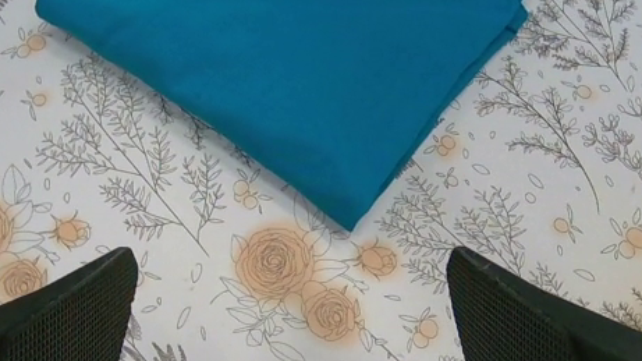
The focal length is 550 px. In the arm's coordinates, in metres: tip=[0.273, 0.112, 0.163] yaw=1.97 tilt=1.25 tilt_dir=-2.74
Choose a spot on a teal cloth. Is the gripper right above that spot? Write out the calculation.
Teal cloth: at (309, 16)
Where the gripper would land: (294, 331)
Offset right in the picture ≈ 0.009 m
Offset up in the picture ≈ 0.174 m
Picture right, in the arm's axes = (cos(yaw), sin(yaw)) = (cos(1.97), sin(1.97)) = (-0.389, 0.921)
Picture up, in the arm's axes = (-sin(yaw), cos(yaw)) = (-0.921, -0.389)
Move = offset right × picture right + offset up × picture up = 0.009 × (-0.389, 0.921) + 0.174 × (-0.921, -0.389) = (-0.164, -0.059) m
Target = tip + move = (0.273, 0.112) + (-0.164, -0.059) = (0.109, 0.053) m
Distance to move = √((-0.164)² + (-0.059)²) = 0.174 m
Lined up (within 0.02 m)? 0.174 ≥ 0.02, so no
